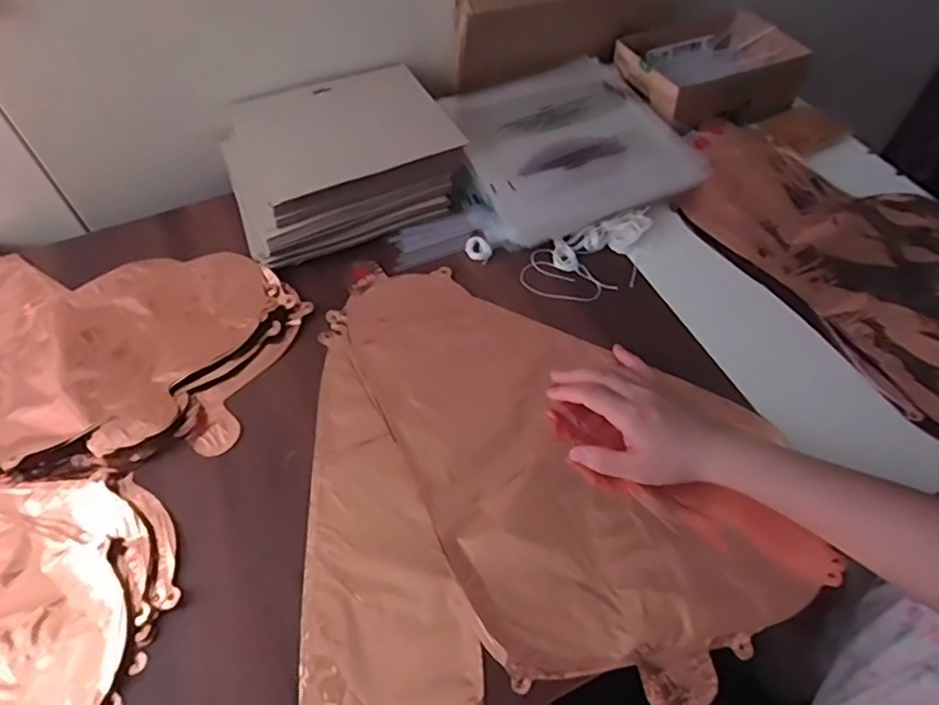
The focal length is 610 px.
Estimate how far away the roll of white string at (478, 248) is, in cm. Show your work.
Opposite edges: (467, 239), (488, 259)
Real span ≈ 2.9 cm
Span in pixels = √((488 − 467)² + (259 − 239)²) = 29 px
Distance = focal length × real span / span in pixels = 610 × 2.9 / 29 = 61.0 cm
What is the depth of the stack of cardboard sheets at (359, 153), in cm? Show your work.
Opposite edges: (236, 200), (465, 135)
Real span ≈ 24.8 cm
Span in pixels = √((465 − 236)² + (200 − 135)²) = 238 px
Distance = focal length × real span / span in pixels = 610 × 24.8 / 238 = 63.6 cm
